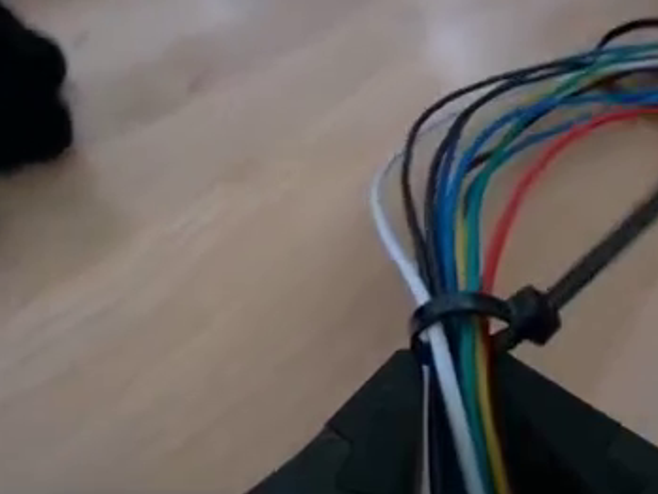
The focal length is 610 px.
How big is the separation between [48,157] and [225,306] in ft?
0.309

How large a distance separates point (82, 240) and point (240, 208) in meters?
0.046

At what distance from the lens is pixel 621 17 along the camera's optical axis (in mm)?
287

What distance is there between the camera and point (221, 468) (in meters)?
0.132

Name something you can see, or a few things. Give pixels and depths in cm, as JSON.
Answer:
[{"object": "black ziptie", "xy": [466, 313], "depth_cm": 10.6}]

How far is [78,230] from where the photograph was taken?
0.191 metres

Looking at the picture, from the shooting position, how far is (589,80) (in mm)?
232

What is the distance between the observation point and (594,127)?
0.219 m

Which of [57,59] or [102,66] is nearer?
[57,59]

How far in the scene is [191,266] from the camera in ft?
0.580

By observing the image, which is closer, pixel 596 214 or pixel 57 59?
pixel 596 214

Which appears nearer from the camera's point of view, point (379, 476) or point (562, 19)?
point (379, 476)

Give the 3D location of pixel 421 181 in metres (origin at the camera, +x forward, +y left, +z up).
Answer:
(0.199, -0.031, 0.021)

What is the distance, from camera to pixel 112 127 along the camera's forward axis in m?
0.231

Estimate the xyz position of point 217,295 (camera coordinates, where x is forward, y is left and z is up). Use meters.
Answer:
(0.168, 0.029, -0.013)

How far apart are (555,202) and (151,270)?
124mm

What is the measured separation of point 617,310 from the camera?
0.155 m

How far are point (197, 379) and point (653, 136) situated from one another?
179 millimetres
